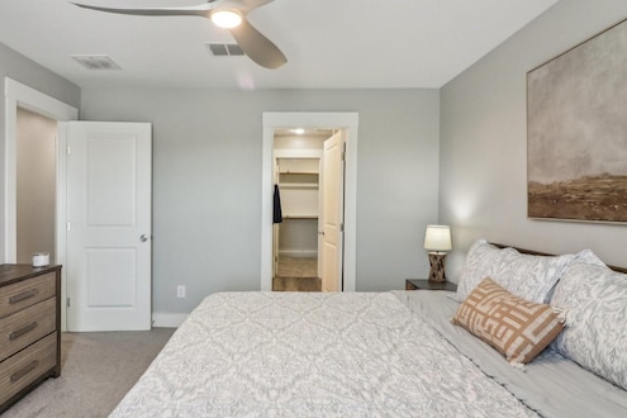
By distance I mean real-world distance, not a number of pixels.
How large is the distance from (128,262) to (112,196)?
0.68 m

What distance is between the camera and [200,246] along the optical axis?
3.61 m

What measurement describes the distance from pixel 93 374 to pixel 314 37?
2.99 m

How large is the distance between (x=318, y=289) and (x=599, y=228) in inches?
160

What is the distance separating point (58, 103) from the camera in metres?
3.10

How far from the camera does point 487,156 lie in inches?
112

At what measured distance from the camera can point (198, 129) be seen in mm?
3573

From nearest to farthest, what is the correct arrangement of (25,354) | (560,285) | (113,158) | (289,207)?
(560,285), (25,354), (113,158), (289,207)

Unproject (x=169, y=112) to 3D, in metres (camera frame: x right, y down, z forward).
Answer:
(-1.51, -1.01, 3.55)

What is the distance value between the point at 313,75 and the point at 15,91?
2417 mm

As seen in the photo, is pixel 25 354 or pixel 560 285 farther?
pixel 25 354

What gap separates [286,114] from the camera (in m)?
3.59

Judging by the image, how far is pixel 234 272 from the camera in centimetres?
363

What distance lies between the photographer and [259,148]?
3616 millimetres

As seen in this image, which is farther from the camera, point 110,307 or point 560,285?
point 110,307

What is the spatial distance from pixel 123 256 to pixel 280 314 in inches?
87.2

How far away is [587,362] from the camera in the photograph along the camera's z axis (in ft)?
4.48

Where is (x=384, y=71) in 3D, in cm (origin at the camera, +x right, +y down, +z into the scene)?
(62, -123, 319)

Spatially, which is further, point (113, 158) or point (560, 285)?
point (113, 158)

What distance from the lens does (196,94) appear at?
11.7 feet

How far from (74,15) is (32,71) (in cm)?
106

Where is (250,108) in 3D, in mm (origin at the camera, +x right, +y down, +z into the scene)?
(-670, -1049, 3606)

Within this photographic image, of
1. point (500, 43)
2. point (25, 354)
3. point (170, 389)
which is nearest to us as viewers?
point (170, 389)
